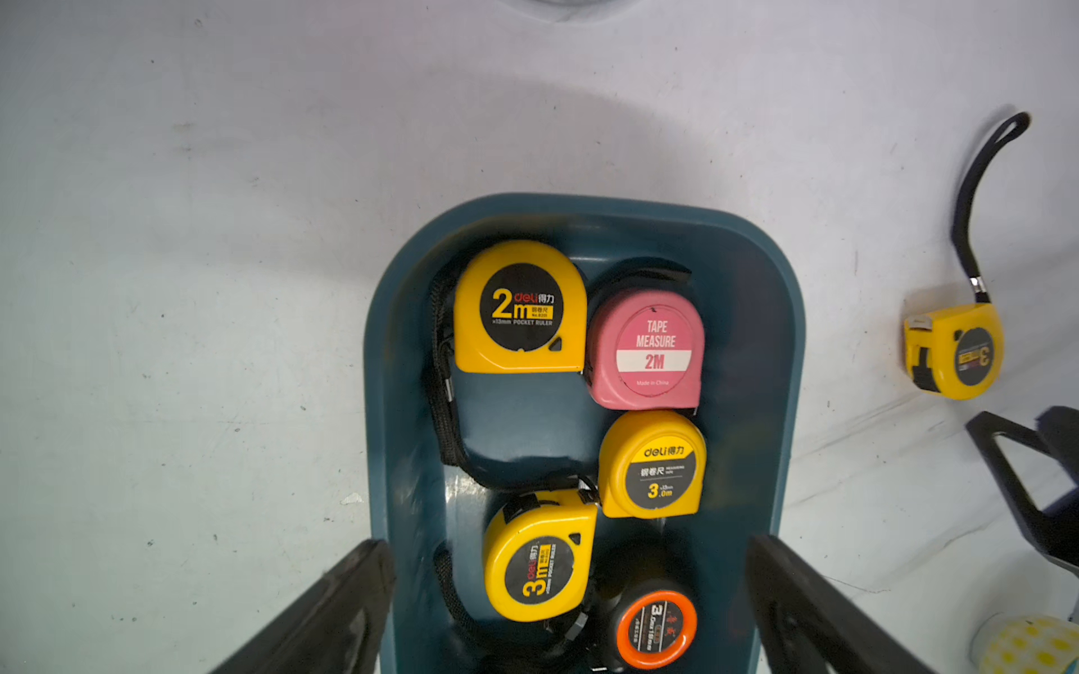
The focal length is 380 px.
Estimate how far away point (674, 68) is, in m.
0.18
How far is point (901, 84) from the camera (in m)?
0.22
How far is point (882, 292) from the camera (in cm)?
24.2
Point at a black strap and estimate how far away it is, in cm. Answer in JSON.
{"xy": [961, 232], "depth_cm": 24.3}
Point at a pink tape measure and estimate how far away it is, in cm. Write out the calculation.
Location: (646, 331)
Edge pixels: (644, 288), (644, 409)
Size in pixels = 409 - 288 = 121 px
Real size: about 5.6 cm
Distance from the camera = focal length * real size / size in pixels = 380 * 5.6 / 121 = 17.6 cm
